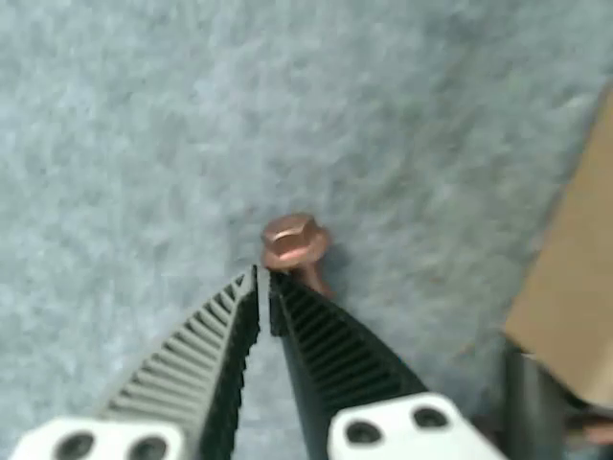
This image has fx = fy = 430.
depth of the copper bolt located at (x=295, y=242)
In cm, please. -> 10.7 cm
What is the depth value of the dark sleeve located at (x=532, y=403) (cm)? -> 12.8 cm
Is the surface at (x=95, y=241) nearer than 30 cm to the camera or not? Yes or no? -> Yes
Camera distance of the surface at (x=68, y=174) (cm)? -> 11.3 cm
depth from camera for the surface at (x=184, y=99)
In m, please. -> 0.109 m
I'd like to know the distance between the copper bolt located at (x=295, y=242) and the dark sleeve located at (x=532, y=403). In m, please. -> 0.087 m
